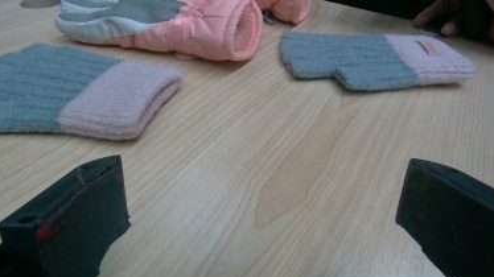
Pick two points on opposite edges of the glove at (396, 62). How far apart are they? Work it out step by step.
True size ≈ 16.2 cm
Endpoints: (282, 59), (473, 65)
Size in pixels = √((473 - 282)² + (65 - 59)²) = 191 px
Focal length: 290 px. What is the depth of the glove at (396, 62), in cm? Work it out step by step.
Depth = focal length · true size / size in pixels = 290 · 16.2 / 191 = 24.6 cm
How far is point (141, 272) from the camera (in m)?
0.123
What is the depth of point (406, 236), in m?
0.141
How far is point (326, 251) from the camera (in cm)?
13.4
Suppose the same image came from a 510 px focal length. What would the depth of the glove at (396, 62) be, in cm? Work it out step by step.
Depth = focal length · true size / size in pixels = 510 · 16.2 / 191 = 43.3 cm
